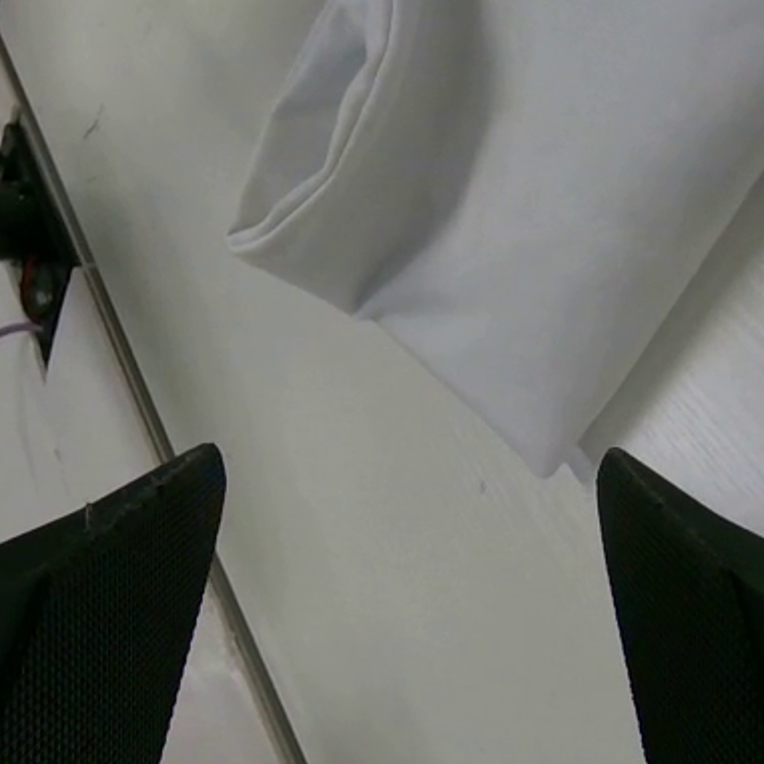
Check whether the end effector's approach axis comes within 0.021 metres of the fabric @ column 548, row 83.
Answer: no
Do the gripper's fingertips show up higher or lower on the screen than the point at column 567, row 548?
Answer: higher
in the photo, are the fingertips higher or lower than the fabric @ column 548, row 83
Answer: lower
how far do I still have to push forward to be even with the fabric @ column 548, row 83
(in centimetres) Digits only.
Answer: 12.5
